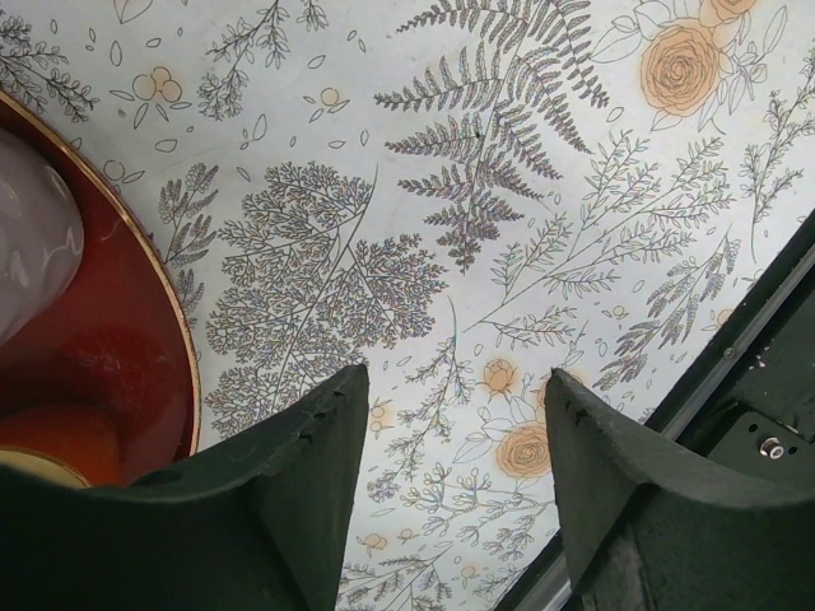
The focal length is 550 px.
Query: Does the red plate seen at (111,344) appear on the right-hand side relative to the gripper?
Result: no
Query: i need the depth for the red plate seen at (111,344)
Result: 25.1 cm
